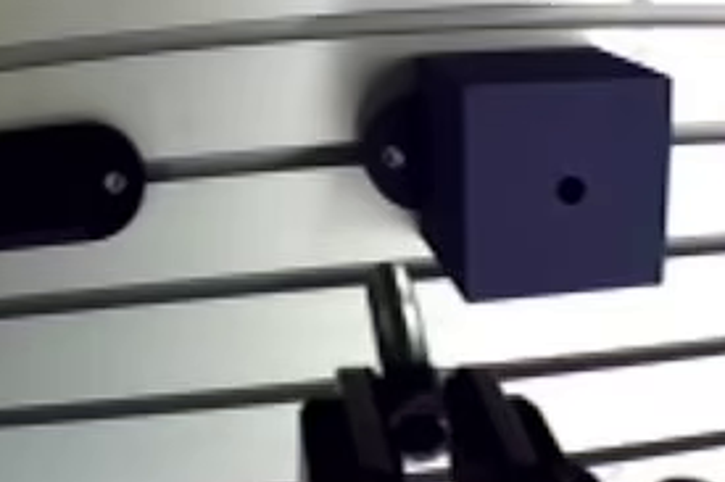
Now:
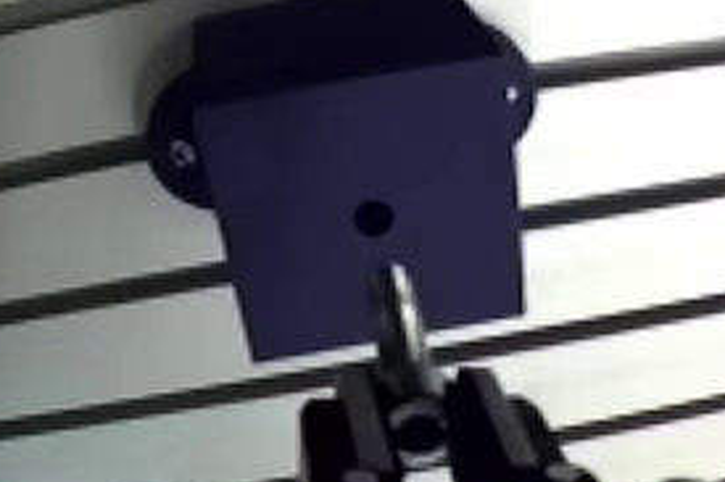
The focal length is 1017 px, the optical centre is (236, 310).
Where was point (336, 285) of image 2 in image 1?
[534, 245]
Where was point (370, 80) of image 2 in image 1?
[580, 86]
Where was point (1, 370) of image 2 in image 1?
[185, 344]
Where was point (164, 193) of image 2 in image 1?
[375, 193]
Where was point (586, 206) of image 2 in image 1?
[672, 248]
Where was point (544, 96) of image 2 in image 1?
hidden
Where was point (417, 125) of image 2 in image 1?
[607, 124]
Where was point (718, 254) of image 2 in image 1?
out of view
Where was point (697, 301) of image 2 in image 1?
out of view
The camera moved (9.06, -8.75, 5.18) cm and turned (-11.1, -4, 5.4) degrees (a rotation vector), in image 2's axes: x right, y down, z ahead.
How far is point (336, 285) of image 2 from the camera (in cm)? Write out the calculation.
Match in image 1: (534, 245)
Lens distortion: too large to triangulate
Depth ≈ 25.6 cm
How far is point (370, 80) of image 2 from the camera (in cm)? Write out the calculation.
Match in image 1: (580, 86)
Lens distortion: too large to triangulate
Depth ≈ 22.6 cm
